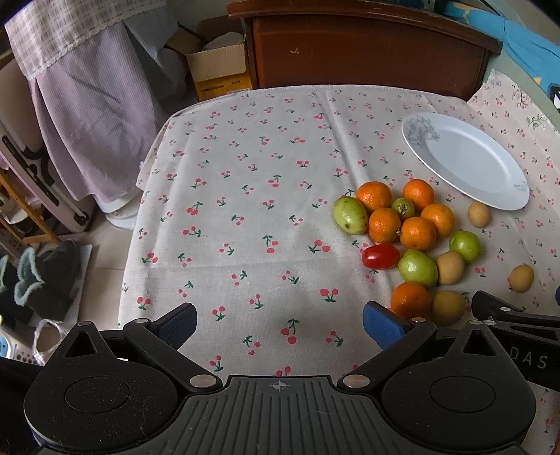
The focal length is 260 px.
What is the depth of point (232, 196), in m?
0.262
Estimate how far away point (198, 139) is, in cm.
32.4
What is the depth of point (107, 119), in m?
0.415
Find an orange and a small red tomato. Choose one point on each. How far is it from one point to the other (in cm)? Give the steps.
Orange: at (384, 220), depth ≈ 20.2 cm
Small red tomato: at (380, 256), depth ≈ 19.7 cm
Offset in the image plane ≈ 3.0 cm
Depth offset = 20.2 − 19.7 = 0.5 cm
Total distance = √(offset in the image plane² + depth offset²) = √(3.0² + 0.5²) = 3.0 cm
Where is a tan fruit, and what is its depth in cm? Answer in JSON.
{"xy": [450, 264], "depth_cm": 17.9}
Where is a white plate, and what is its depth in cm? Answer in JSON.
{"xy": [455, 151], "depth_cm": 28.5}
